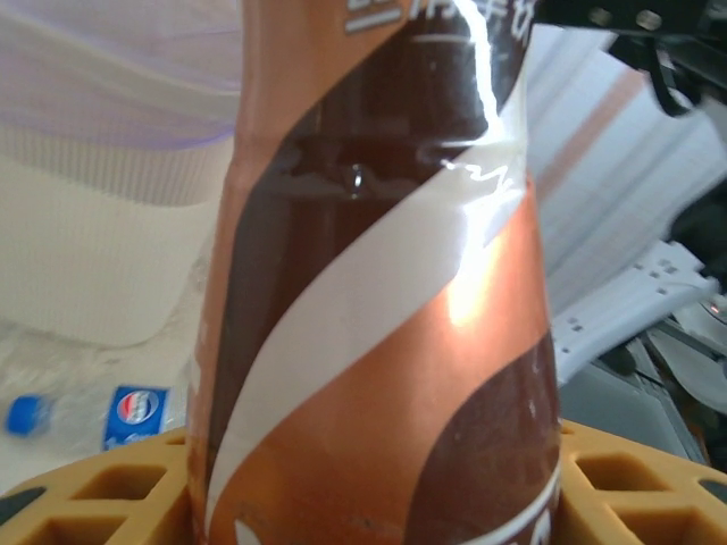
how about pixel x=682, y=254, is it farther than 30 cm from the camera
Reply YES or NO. YES
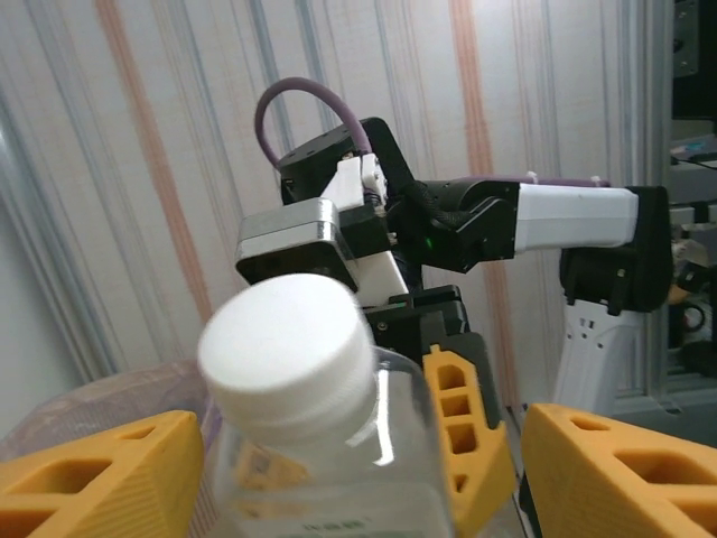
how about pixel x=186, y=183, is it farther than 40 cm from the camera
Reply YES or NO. YES
